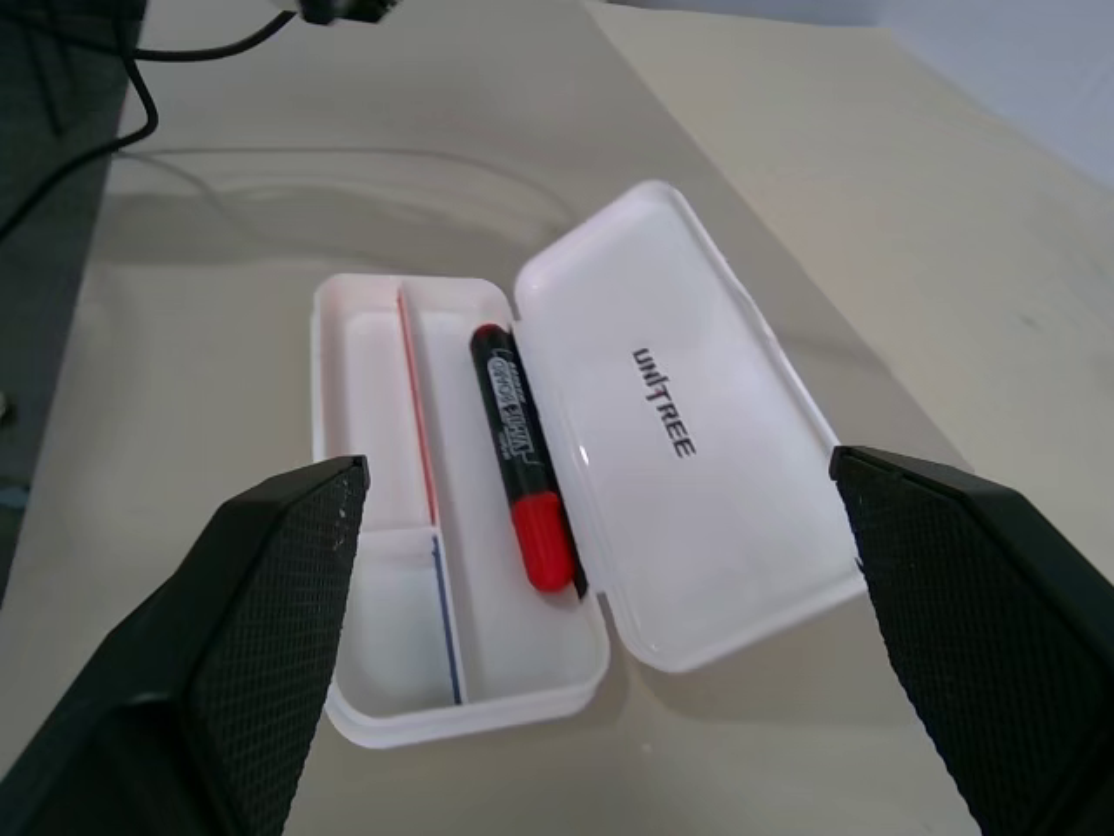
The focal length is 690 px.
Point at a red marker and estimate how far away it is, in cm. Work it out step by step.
Pixel: (512, 417)
Endpoints: (500, 463), (546, 452)
Size in the image = sqrt((546 - 500)^2 + (463 - 452)^2) = 47 px
Real size: about 1.7 cm
Depth = focal length * real size / size in the image = 690 * 1.7 / 47 = 25.0 cm
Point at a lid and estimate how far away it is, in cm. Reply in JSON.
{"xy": [690, 439], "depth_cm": 24.0}
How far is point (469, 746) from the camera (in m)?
0.204
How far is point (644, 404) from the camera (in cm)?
25.8
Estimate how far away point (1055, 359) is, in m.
0.408
